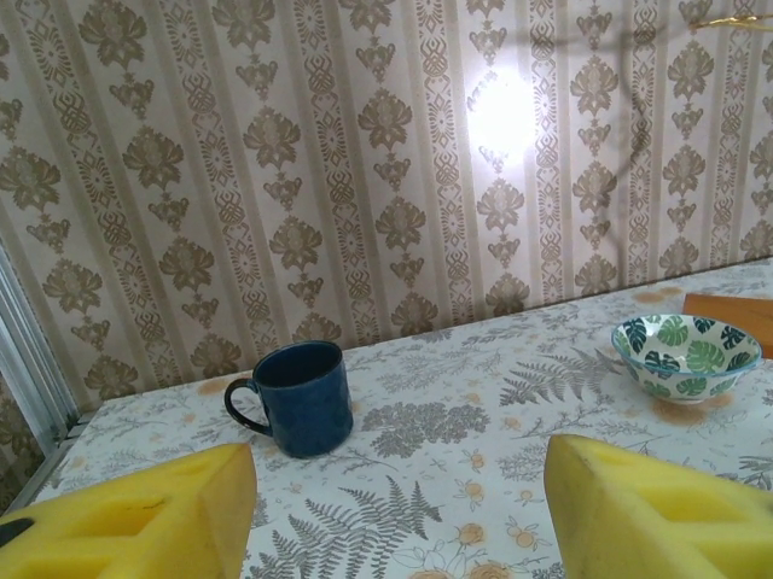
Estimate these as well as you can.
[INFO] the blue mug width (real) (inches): 4.7
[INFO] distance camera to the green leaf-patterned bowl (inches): 19.2
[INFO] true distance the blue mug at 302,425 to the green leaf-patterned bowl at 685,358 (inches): 15.7
